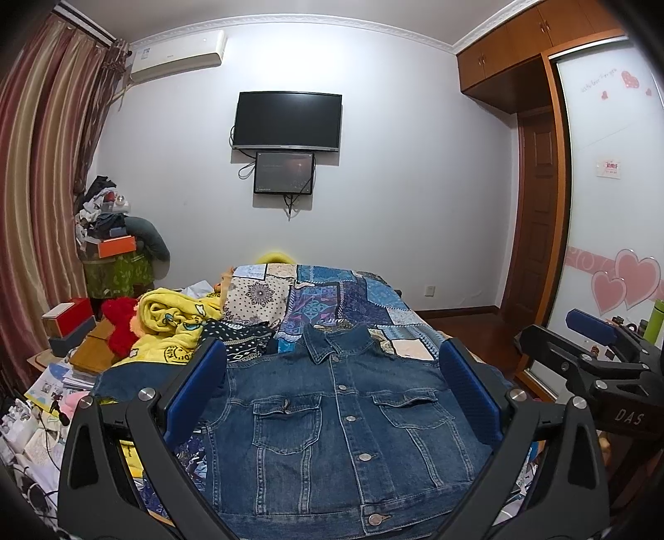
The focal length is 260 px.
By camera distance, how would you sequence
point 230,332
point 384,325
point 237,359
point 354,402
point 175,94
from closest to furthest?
point 354,402
point 237,359
point 230,332
point 384,325
point 175,94

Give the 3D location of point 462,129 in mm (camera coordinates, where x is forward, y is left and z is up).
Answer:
(1724, -1097, 1162)

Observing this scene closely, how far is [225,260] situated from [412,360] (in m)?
1.532

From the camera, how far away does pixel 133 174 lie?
1.435m

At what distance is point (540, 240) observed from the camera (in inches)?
63.50

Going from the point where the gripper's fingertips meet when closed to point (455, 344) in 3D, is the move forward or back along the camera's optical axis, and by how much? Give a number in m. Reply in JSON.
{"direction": "back", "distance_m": 0.034}

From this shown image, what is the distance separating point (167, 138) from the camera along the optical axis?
1428 millimetres

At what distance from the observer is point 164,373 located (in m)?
0.452

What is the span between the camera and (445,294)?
208.7 cm

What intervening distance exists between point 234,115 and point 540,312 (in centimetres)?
230.7

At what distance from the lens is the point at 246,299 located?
84.4 centimetres

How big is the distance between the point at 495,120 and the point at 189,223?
9.098 feet

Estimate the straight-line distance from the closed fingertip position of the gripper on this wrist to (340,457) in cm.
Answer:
26.2

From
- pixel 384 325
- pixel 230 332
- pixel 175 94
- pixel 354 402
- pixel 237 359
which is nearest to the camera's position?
pixel 354 402

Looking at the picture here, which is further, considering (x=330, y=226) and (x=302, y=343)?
(x=330, y=226)

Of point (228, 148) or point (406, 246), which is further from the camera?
point (406, 246)

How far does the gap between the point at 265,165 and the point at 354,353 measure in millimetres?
1386

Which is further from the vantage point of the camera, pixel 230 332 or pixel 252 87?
pixel 252 87

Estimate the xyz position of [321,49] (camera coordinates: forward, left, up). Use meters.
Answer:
(1.413, 0.093, 1.657)

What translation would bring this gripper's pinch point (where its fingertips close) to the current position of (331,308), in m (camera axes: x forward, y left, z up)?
(0.731, 0.006, -0.104)

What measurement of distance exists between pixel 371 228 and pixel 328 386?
148.6cm

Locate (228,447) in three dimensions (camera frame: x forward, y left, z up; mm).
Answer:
(293, 159, -275)

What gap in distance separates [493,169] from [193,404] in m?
2.508

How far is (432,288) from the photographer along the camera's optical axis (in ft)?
6.715

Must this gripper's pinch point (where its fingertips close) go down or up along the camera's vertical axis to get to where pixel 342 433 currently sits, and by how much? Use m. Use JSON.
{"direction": "down", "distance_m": 0.217}

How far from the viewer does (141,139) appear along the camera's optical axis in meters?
1.381

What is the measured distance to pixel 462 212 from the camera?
1909mm
